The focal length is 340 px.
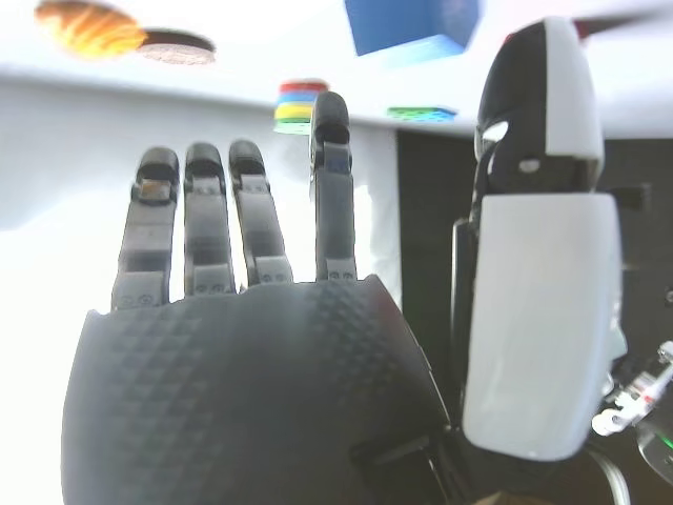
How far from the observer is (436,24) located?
0.089 m

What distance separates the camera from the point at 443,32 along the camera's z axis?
0.090m

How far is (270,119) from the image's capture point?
0.436 m

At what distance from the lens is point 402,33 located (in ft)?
0.311
